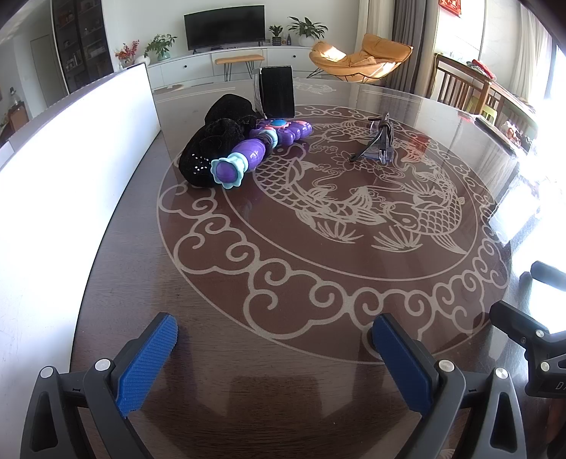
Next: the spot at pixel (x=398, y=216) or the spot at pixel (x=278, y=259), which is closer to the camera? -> spot at pixel (x=278, y=259)
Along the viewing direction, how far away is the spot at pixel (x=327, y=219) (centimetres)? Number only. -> 16
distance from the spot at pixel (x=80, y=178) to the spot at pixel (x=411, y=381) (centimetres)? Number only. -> 22
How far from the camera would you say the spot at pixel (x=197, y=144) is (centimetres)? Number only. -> 17
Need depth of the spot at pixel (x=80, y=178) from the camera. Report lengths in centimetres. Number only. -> 11
